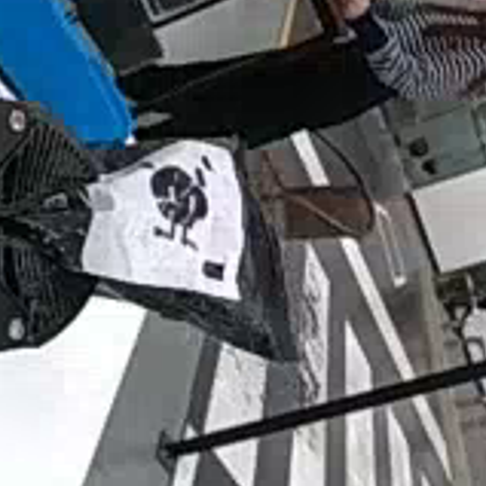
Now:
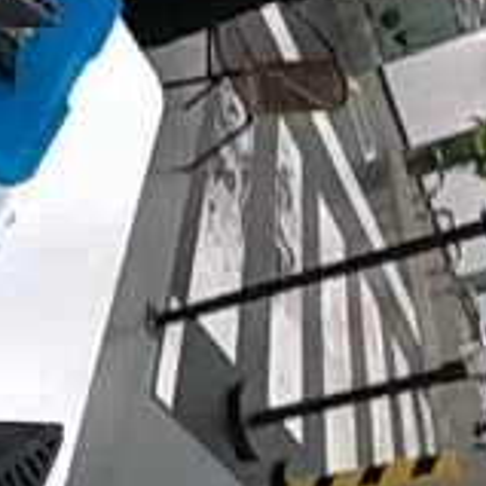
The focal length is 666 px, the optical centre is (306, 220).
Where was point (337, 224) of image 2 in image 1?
[364, 351]
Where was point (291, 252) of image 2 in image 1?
[316, 380]
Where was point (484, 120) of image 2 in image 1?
out of view
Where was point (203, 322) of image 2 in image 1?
[218, 454]
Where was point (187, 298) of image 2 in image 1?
[204, 426]
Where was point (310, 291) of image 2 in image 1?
[334, 424]
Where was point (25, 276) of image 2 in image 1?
[0, 413]
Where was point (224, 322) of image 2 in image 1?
[241, 455]
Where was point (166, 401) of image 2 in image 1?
out of view
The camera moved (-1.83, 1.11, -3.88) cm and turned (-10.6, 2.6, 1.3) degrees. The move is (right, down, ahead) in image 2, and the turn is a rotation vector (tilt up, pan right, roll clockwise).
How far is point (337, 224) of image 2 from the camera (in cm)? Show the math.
In image 1: (364, 351)
Lens distortion: small
Without the rotation = (364, 351) rotated by (10.6, -2.6, -1.3) degrees = (334, 225)
Shift in x = 334 − 337 = -3 px, too small to triangulate
Depth ≈ 536.2 cm
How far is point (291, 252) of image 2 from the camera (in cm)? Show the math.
In image 1: (316, 380)
Lens distortion: small
Without the rotation = (316, 380) rotated by (10.6, -2.6, -1.3) degrees = (288, 254)
Shift in x = 288 − 291 = -3 px, too small to triangulate
Depth ≈ 392.8 cm
